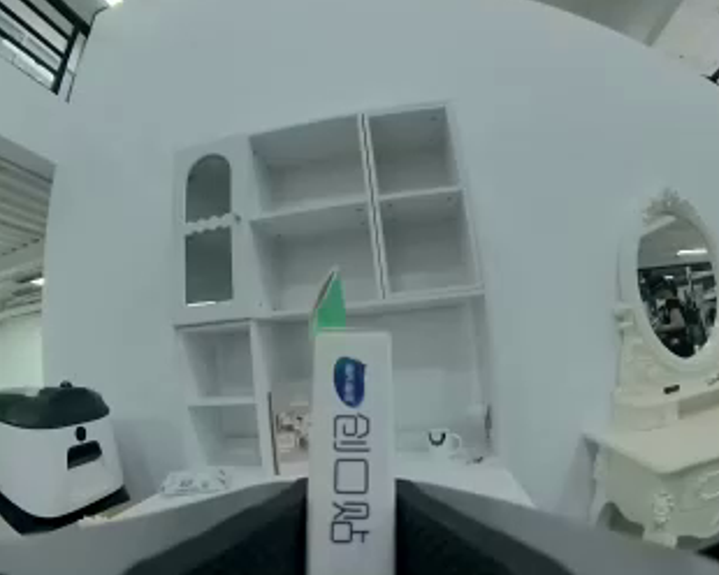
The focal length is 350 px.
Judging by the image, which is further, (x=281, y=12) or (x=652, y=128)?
(x=281, y=12)

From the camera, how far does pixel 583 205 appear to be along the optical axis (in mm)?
1236

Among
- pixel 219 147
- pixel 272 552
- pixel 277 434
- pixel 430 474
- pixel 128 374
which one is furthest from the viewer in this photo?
pixel 128 374

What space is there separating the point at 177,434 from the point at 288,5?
85.61 inches

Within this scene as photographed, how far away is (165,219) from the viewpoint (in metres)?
1.45

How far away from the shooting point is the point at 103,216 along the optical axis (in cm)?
152.7

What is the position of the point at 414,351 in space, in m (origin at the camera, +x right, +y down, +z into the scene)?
(0.195, 0.227, 1.227)

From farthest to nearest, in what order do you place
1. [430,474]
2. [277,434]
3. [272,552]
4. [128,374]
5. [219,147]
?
[128,374] → [219,147] → [277,434] → [430,474] → [272,552]

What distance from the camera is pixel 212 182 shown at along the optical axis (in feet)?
3.78

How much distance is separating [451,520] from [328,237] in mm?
1280

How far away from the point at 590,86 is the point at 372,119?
1.07 meters

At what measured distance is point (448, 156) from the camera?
1.17 meters

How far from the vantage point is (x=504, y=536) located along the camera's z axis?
6.4cm

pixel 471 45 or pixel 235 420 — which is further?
pixel 471 45

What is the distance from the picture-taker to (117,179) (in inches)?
60.89

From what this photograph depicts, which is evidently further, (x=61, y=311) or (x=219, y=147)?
(x=61, y=311)

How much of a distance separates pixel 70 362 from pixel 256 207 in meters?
1.29

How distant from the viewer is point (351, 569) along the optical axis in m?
0.08

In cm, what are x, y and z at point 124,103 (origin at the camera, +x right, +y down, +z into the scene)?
(-131.6, -105.9, 163.7)

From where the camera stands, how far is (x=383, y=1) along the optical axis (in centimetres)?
151.0

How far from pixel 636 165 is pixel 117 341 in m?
2.42

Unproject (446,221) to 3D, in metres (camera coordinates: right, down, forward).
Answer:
(0.324, -0.248, 1.279)

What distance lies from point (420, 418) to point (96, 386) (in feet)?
4.90
